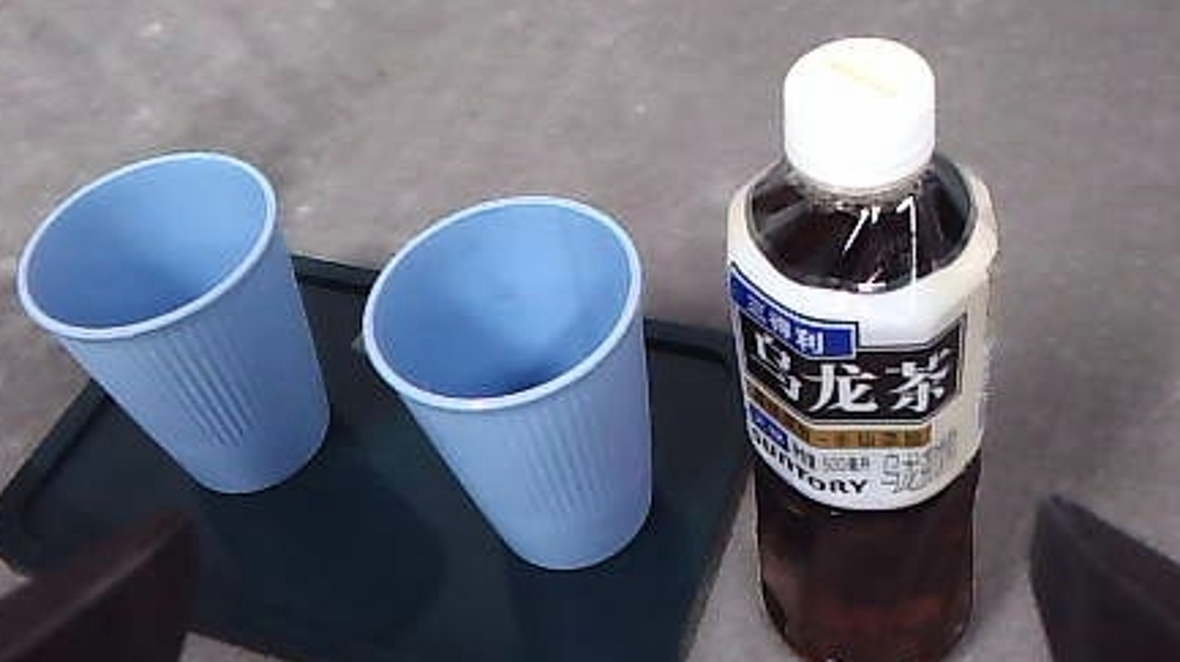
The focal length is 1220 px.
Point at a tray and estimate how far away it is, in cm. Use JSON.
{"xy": [358, 570], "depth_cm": 42.3}
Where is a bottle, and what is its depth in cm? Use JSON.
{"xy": [867, 235], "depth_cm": 25.8}
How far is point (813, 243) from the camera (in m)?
0.262
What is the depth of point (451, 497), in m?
0.439
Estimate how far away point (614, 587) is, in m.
0.404
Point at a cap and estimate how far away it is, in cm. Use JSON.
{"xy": [859, 99], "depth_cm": 24.8}
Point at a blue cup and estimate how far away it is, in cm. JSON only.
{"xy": [159, 276], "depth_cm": 43.9}
